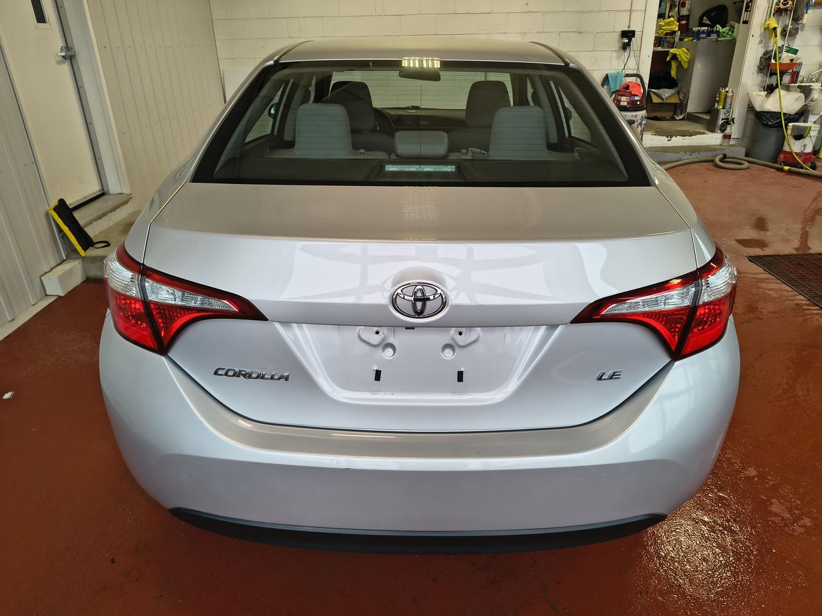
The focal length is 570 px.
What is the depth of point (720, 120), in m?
6.933
